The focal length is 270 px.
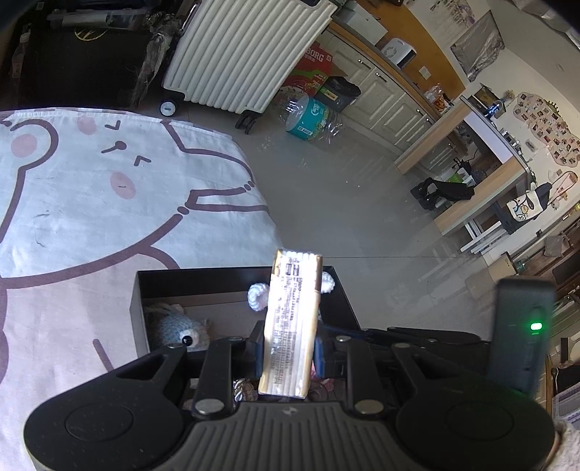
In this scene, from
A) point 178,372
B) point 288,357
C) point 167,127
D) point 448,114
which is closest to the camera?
point 178,372

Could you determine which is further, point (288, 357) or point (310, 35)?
point (310, 35)

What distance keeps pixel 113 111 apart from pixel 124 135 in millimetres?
56

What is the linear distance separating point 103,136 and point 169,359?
361 mm

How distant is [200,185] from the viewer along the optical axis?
1.111ft

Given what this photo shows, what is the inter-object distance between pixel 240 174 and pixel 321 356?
356 millimetres

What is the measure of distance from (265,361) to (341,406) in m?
0.07

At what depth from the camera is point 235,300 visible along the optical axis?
10.74 inches

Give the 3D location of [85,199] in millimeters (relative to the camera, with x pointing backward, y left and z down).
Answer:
(-229, 224, -73)

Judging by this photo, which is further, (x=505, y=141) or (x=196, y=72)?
(x=505, y=141)

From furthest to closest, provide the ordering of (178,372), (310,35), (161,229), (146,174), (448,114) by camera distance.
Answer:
(448,114) > (310,35) > (146,174) > (161,229) > (178,372)

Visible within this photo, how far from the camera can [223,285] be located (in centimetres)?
23.4

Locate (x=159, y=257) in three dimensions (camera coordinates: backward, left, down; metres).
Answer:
(-0.254, 0.132, -0.009)

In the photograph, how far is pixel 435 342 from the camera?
18.3 cm

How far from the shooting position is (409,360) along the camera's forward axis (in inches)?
3.23

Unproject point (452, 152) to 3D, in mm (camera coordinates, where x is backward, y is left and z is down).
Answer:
(-2114, -1589, -1099)

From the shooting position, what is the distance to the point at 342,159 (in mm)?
1156

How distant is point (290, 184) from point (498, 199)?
4.495 feet

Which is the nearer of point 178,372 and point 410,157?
point 178,372

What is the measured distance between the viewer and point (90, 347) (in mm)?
171

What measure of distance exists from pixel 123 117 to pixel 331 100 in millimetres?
1058

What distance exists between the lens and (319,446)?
4.8 centimetres

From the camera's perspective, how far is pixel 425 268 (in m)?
1.08
